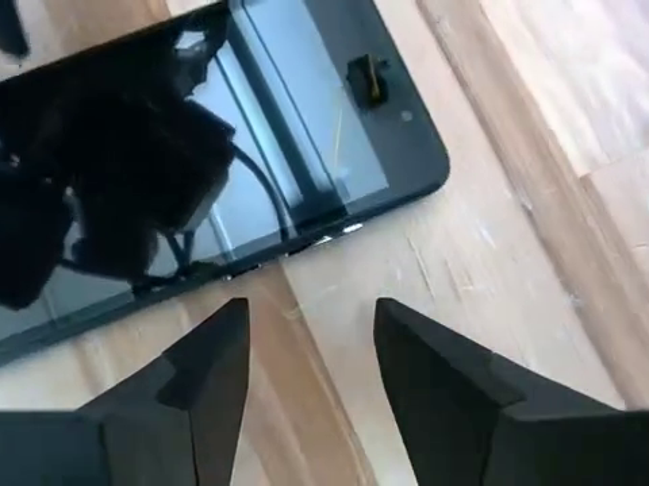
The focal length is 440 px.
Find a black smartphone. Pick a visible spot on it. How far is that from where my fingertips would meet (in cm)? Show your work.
Where the fingertips would meet: at (320, 319), depth ≈ 10.9 cm
Black smartphone: at (93, 188), depth ≈ 11.5 cm
Forward = object depth − fingertip depth = 11.5 − 10.9 = 0.6 cm
Right of the fingertips ≈ -5.9 cm
Down from the fingertips ≈ -3.3 cm
Distance = √(forward² + right² + down²) = √(0.6² + (-5.9)² + (-3.3)²) = 6.8 cm
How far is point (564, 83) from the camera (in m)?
0.133
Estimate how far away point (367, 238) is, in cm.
12.4
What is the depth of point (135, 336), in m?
0.118
